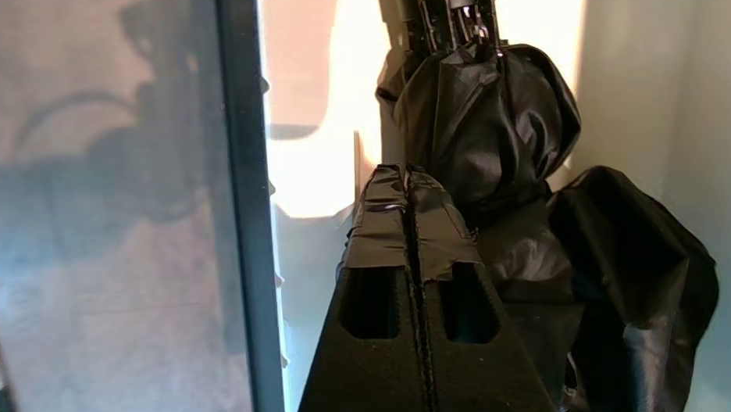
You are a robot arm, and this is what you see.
* **true distance the point at [80, 203] to the point at [60, 87]:** 4 in
* **the point at [74, 167] depth:** 19 in
* **distance camera to the point at [60, 87]:** 18 in
* **3D distance between the point at [5, 158] and the point at [64, 252]:** 4 in
* **distance from the point at [74, 167] to the point at [190, 101]:** 5 in
* **the point at [80, 203] range from camera:** 19 in
